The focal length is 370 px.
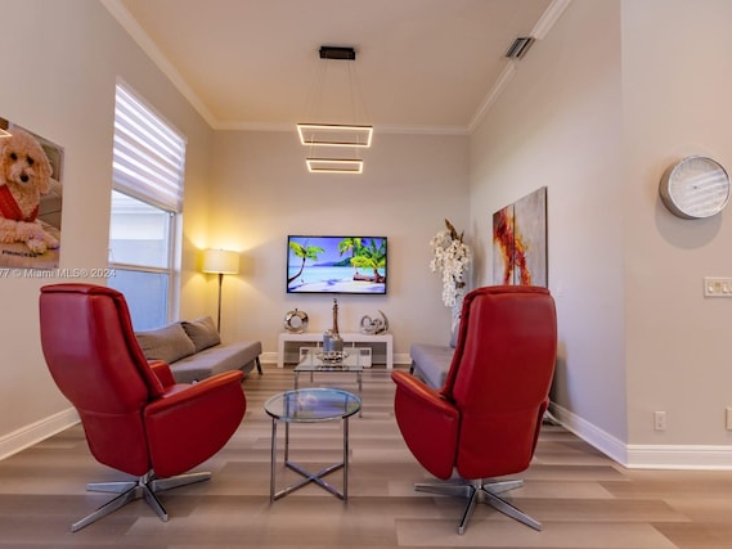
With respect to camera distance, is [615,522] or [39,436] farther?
[39,436]

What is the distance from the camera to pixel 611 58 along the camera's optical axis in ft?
8.22

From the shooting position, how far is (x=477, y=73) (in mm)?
4246

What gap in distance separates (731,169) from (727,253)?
0.55 m

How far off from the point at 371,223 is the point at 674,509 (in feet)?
14.6

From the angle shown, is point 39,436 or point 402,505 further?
point 39,436

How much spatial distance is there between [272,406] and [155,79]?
12.5ft

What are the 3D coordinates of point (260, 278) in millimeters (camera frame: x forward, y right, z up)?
(5509, -1568, -55)

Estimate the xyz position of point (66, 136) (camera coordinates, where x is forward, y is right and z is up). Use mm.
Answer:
(2775, -2252, 1034)

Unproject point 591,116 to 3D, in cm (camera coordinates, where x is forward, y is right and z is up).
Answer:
(272, 163, 115)

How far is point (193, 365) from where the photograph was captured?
125 inches

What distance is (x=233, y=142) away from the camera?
557 centimetres

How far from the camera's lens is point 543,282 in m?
3.33

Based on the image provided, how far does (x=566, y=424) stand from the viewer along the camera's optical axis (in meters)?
2.98

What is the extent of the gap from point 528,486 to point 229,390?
5.69 feet

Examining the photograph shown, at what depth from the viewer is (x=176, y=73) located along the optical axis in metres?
4.27

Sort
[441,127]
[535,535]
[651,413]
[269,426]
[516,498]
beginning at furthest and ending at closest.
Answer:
[441,127]
[269,426]
[651,413]
[516,498]
[535,535]

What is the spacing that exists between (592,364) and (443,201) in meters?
3.49

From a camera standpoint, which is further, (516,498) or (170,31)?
(170,31)

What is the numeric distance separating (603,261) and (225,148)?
5.11 metres

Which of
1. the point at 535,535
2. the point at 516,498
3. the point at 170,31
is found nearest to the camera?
the point at 535,535

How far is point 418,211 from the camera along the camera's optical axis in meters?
5.65

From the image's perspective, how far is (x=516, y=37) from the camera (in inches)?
141
